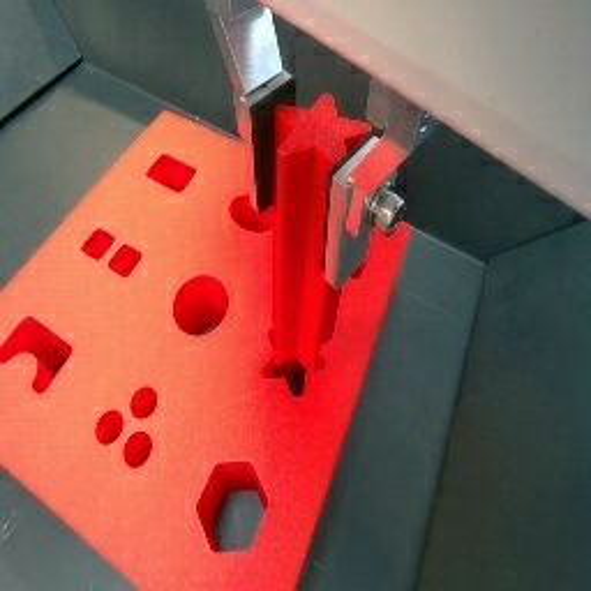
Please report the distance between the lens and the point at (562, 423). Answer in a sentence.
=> The camera is separated from the point at (562, 423) by 20.2 cm.
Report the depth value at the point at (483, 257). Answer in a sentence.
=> Measured from the camera, the point at (483, 257) is 31.6 cm away.
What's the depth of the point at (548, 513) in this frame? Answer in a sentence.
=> In camera coordinates, the point at (548, 513) has a depth of 18.4 cm.
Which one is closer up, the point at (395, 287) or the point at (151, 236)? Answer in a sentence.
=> Between the point at (395, 287) and the point at (151, 236), the lens is nearest to the point at (151, 236).
